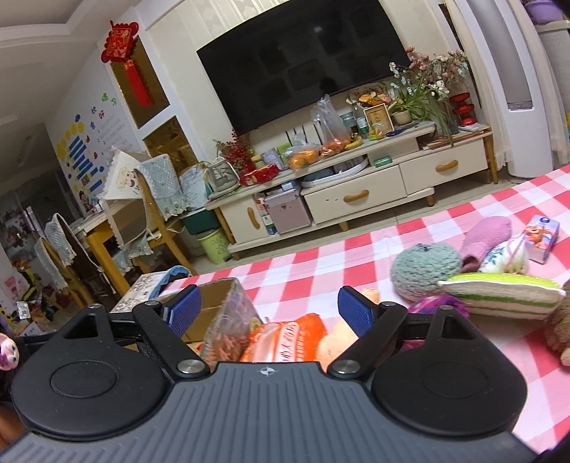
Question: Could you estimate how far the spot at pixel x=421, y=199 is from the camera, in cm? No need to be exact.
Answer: 130

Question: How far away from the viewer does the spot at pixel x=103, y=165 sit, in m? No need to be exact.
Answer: 2.07

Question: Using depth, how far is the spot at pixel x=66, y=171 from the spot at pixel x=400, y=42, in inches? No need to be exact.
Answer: 130

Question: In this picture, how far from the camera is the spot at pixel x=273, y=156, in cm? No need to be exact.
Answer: 150

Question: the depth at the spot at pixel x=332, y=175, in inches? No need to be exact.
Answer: 53

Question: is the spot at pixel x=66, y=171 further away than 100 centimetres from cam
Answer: Yes

